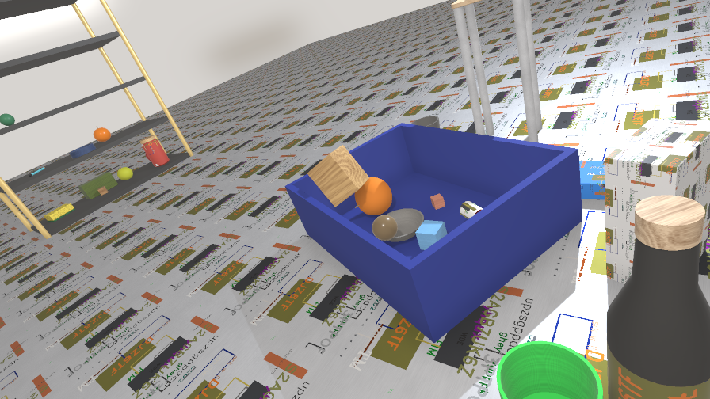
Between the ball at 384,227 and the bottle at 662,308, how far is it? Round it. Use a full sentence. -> The direct distance between the bottle at 662,308 and the ball at 384,227 works out to 0.41m.
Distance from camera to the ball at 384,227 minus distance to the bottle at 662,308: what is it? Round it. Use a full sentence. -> The additional distance from the camera to the ball at 384,227, beyond the bottle at 662,308, is 0.38m.
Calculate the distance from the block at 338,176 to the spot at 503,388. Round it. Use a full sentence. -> The direct distance between the block at 338,176 and the spot at 503,388 works out to 0.43m.
